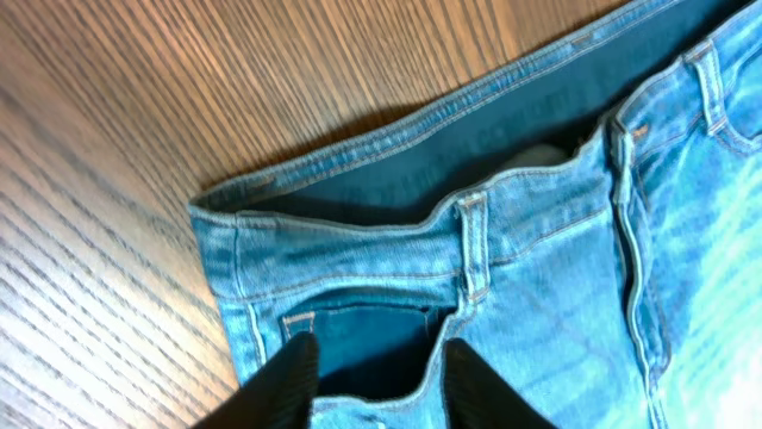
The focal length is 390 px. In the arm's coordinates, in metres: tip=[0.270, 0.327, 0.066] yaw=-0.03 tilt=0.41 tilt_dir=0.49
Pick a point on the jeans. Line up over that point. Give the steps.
Jeans: pixel (403, 242)
Where the gripper would land: (321, 258)
Gap right in the image ~ 0.036 m
Gap up in the image ~ 0.003 m
Image right, in the arm's axes = (cos(yaw), sin(yaw)) = (cos(-0.03), sin(-0.03)) = (1.000, -0.030)
Image up, in the arm's axes = (-sin(yaw), cos(yaw)) = (0.030, 1.000)
Move = gap right * image right + gap up * image up = 0.036 * (1.000, -0.030) + 0.003 * (0.030, 1.000) = (0.036, 0.002) m
Target = tip + move = (0.270, 0.327) + (0.036, 0.002) = (0.306, 0.329) m
Length of the move = sqrt(0.036**2 + 0.002**2) = 0.036 m
Lined up before the move (within 0.02 m)? 0.036 >= 0.02, so no
